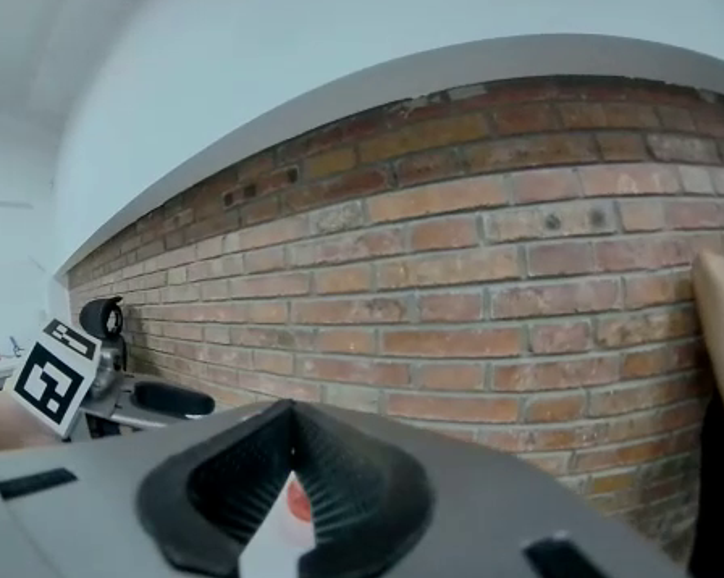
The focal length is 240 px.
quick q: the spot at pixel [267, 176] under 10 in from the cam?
no
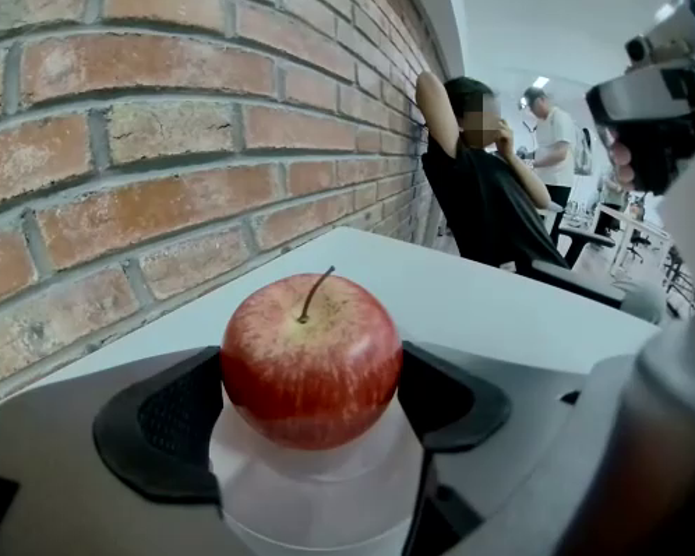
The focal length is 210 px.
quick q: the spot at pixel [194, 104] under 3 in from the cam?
no
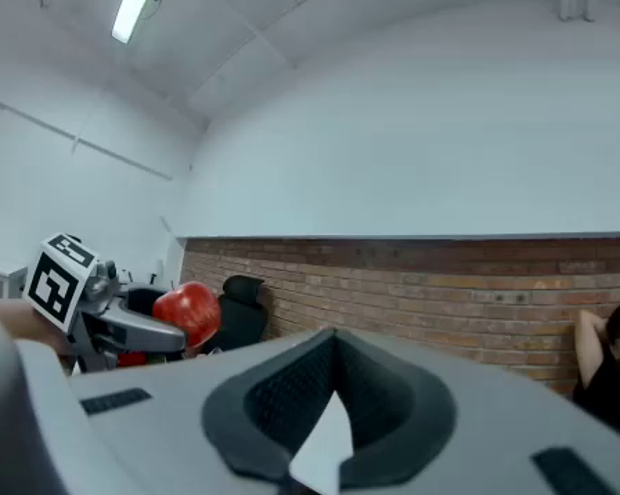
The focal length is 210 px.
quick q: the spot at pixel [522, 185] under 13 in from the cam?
no
